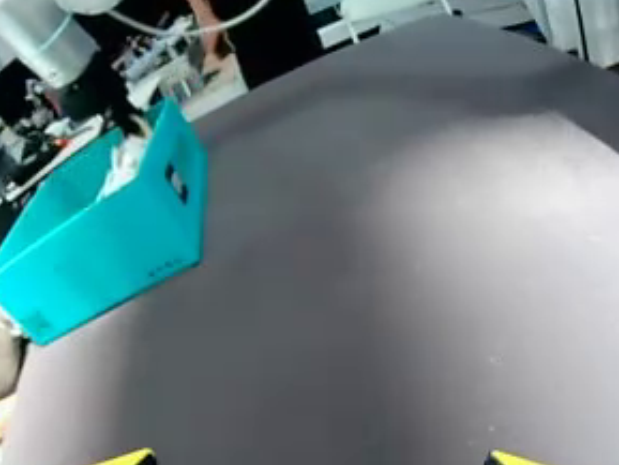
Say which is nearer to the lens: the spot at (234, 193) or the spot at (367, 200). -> The spot at (367, 200)
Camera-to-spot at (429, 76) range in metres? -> 0.73 m
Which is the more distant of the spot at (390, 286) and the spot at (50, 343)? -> The spot at (50, 343)
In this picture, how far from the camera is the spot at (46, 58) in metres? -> 0.55 m
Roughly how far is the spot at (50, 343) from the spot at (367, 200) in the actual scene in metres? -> 0.50 m
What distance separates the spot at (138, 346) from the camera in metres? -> 0.48 m
